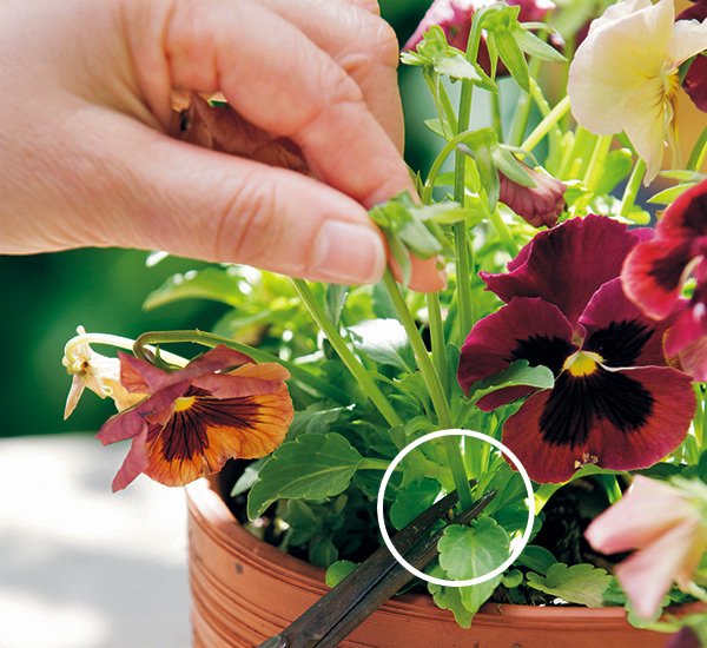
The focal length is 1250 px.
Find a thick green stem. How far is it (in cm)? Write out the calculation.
Pixel: (433, 389)
Endpoints: (388, 269), (470, 504)
Apparent size = √((470 − 388)² + (504 − 269)²) = 249 px
True size ≈ 6.0 cm
Depth = focal length × true size ÷ apparent size = 1250 × 6.0 ÷ 249 = 30.1 cm
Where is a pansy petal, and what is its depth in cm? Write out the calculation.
Pixel: (601, 421)
Endpoints: (507, 444), (693, 399)
Apparent size = √((693 − 507)² + (444 − 399)²) = 191 px
True size ≈ 4.6 cm
Depth = focal length × true size ÷ apparent size = 1250 × 4.6 ÷ 191 = 30.1 cm
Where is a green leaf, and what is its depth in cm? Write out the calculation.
Pixel: (304, 470)
Endpoints: (248, 497), (355, 449)
Apparent size = √((355 − 248)² + (497 − 449)²) = 117 px
True size ≈ 3.0 cm
Depth = focal length × true size ÷ apparent size = 1250 × 3.0 ÷ 117 = 32.1 cm
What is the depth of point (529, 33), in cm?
29.6
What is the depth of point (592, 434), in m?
0.30
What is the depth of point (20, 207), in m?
0.29
